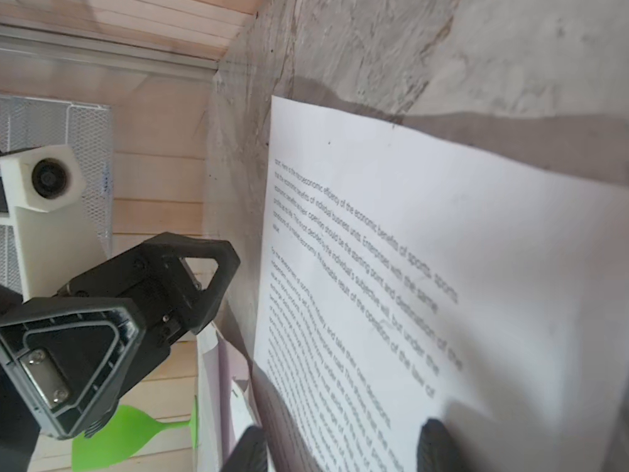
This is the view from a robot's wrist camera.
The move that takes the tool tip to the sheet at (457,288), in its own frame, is 28 millimetres right, 31 millimetres up and 13 millimetres forward.
